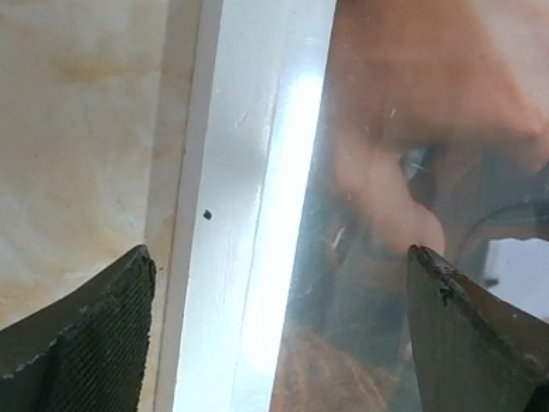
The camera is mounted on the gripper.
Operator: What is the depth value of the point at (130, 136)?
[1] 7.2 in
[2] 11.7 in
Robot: 1
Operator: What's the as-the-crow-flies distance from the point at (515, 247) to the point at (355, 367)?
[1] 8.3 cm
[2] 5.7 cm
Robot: 1
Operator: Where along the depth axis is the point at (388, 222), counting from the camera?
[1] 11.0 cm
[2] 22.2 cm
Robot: 2
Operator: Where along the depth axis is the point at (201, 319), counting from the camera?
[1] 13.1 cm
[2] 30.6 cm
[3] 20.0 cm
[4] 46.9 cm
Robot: 3
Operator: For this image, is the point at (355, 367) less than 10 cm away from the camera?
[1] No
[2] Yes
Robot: 1
